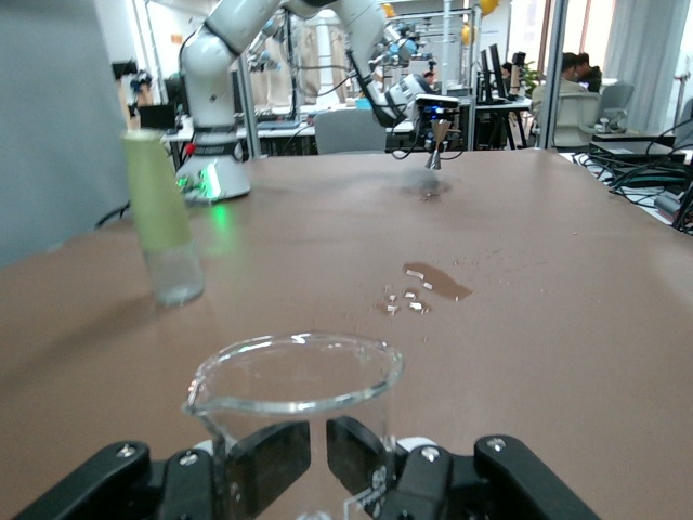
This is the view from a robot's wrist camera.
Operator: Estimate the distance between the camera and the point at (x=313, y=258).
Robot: about 731 millimeters
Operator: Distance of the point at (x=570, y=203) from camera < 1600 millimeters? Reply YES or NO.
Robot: YES
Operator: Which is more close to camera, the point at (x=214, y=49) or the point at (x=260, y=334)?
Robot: the point at (x=260, y=334)
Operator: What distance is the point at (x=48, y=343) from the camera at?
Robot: about 524 millimeters
